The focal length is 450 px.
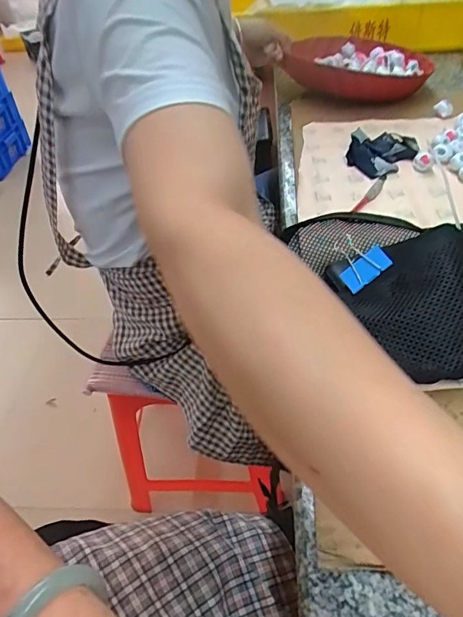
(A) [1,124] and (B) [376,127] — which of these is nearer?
(B) [376,127]

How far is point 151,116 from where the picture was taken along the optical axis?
0.26 meters

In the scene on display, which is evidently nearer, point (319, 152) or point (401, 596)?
point (401, 596)

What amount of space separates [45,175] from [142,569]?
400 mm

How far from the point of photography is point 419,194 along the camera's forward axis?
21.08 inches

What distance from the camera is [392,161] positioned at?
58.5cm

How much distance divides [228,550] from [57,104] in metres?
0.44

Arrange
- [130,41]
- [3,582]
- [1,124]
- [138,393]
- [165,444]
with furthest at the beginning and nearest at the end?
[1,124], [165,444], [138,393], [130,41], [3,582]

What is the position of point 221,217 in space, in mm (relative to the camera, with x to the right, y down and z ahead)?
(-5, -42, 208)

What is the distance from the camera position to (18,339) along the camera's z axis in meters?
1.46

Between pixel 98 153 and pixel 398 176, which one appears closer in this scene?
pixel 98 153

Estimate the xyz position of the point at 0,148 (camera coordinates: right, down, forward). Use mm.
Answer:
(-1162, -804, 2240)

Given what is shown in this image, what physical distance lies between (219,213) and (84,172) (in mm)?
310

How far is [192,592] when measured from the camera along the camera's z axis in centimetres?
38.4

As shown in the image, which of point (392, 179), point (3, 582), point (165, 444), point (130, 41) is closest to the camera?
point (3, 582)

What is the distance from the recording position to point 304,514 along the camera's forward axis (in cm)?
29.3

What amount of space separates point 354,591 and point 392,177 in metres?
0.47

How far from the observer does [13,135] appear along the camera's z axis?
7.679ft

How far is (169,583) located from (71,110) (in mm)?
429

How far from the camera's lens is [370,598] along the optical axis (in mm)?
259

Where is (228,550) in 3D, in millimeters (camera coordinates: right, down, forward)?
(-3, 223, 411)

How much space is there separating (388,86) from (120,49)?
22.79 inches

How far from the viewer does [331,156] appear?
61.1 cm
